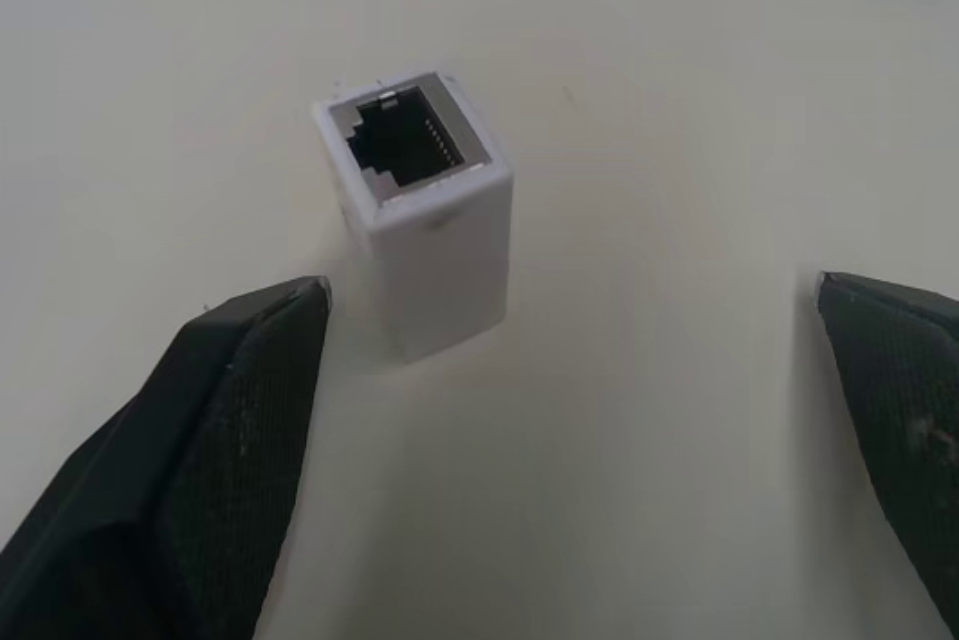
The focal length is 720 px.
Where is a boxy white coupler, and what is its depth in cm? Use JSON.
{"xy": [420, 168], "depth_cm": 8.8}
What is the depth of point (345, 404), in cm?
9.6
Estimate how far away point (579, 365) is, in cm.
9.9
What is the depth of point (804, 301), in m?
0.105
